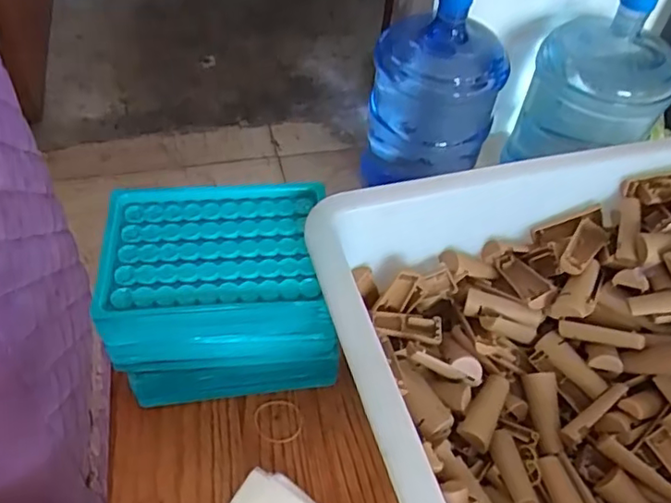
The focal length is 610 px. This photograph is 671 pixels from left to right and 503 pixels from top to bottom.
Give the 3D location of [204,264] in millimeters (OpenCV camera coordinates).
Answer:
(-75, 8, 348)

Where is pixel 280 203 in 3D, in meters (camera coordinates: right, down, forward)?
(-0.034, -0.030, 0.378)

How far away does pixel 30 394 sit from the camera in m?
0.390

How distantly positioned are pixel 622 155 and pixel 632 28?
0.697 metres

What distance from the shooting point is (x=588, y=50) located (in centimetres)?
109.7

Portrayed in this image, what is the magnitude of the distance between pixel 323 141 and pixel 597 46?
58.3cm

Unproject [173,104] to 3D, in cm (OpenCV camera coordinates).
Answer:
(-36.9, -33.3, 138.4)

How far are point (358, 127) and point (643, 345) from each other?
1055 mm

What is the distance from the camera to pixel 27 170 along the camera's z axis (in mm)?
428

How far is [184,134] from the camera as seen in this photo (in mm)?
1338

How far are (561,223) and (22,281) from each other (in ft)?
1.161

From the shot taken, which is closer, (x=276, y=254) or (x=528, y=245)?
(x=276, y=254)

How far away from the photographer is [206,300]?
33.2 centimetres

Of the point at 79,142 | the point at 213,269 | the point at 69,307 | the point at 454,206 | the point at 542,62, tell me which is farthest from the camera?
the point at 79,142

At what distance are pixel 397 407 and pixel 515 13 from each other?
3.394ft

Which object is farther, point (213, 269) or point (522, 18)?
point (522, 18)

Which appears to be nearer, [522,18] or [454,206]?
[454,206]

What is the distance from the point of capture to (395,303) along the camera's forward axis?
396 millimetres

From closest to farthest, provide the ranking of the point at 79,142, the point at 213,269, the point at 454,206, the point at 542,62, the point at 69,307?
the point at 213,269 < the point at 454,206 < the point at 69,307 < the point at 542,62 < the point at 79,142

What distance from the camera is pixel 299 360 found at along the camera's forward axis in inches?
14.74

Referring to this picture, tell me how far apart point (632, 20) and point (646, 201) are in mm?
698

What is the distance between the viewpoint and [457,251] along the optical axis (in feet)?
1.343

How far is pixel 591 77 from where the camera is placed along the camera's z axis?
3.683ft
